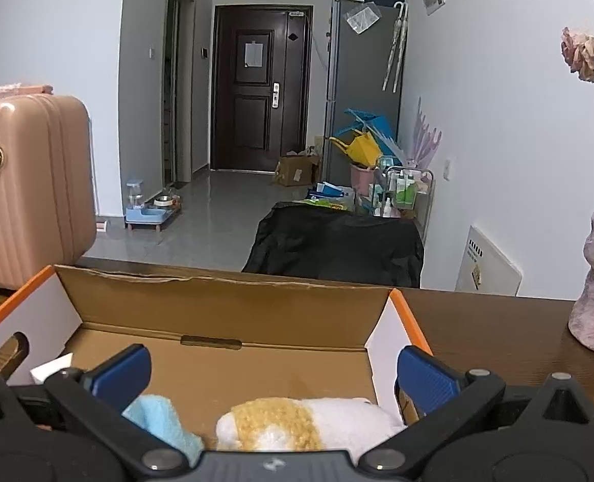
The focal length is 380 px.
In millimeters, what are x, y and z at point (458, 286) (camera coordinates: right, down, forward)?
(618, 167, 1358)

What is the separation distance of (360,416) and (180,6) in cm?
408.7

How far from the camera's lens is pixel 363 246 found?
110.0 cm

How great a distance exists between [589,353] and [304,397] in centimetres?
35.6

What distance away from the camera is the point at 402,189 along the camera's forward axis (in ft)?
5.640

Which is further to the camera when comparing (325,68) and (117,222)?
(325,68)

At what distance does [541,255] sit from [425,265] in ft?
3.287

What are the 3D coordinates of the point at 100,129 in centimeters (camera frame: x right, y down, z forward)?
(-138.4, -81.4, 237.4)

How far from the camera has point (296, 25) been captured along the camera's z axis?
399.1 cm

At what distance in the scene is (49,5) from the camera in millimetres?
1990

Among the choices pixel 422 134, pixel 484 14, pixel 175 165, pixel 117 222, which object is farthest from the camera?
pixel 175 165

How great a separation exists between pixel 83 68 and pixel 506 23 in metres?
2.568

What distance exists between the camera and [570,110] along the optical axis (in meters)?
0.710

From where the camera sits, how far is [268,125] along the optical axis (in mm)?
4465

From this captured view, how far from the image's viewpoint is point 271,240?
1.135m

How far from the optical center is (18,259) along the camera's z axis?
34.4 centimetres

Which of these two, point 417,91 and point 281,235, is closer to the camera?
point 281,235

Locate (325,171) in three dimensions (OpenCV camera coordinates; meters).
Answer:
(0.228, -0.543, 2.956)

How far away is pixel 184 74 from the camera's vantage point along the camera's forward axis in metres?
3.495

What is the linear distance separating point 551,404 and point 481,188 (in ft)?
4.449

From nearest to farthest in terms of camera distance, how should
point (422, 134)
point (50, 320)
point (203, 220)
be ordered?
point (50, 320)
point (422, 134)
point (203, 220)

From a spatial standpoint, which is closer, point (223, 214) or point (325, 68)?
point (223, 214)

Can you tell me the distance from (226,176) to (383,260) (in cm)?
361.0
